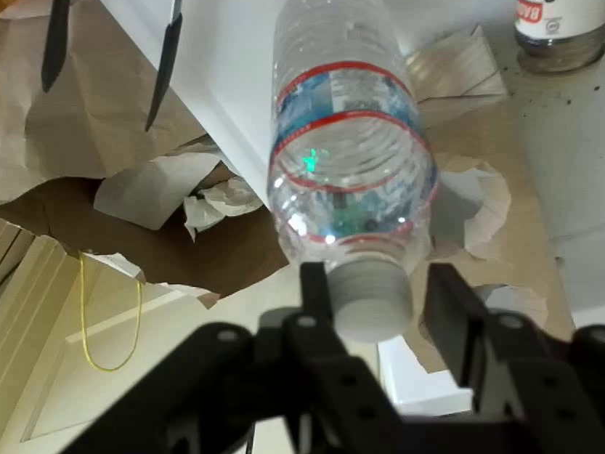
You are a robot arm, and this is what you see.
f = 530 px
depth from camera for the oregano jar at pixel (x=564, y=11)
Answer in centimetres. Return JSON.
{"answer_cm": 25.4}
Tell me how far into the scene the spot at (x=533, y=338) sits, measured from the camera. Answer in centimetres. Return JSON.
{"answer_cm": 12.1}
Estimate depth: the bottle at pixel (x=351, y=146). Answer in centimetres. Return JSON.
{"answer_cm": 18.1}
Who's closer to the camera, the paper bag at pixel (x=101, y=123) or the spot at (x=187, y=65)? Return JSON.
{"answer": "spot at (x=187, y=65)"}
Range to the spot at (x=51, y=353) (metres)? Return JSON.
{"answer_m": 1.327}
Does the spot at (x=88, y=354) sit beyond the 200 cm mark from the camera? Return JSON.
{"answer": false}
